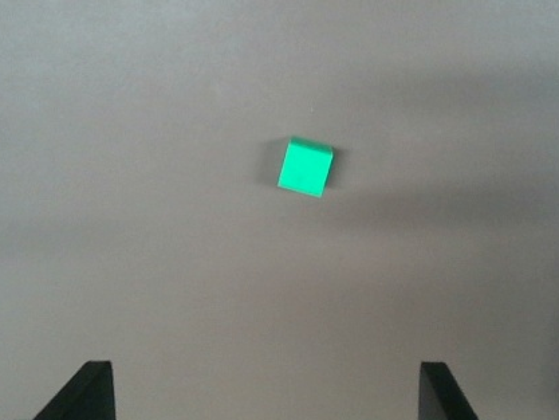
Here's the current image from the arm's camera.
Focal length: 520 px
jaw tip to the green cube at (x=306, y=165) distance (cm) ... 24.8
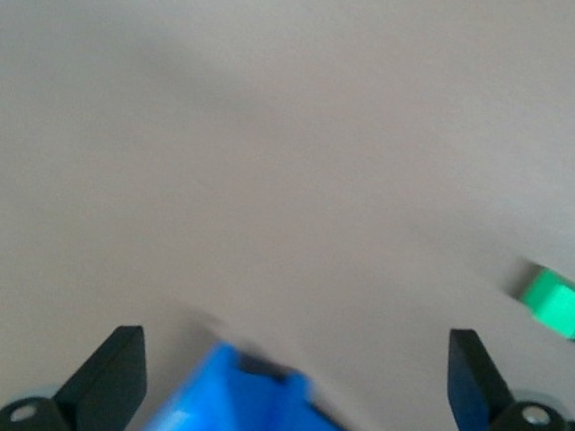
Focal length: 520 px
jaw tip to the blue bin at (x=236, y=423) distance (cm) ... 21.5
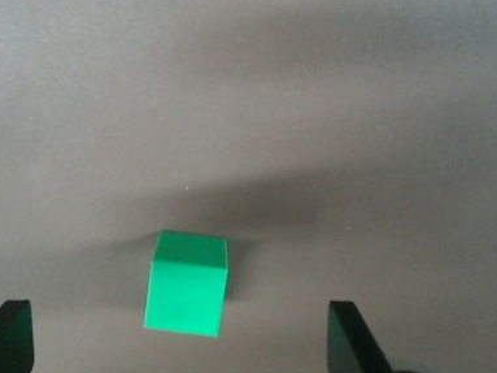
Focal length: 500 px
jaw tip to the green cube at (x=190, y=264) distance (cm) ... 5.6
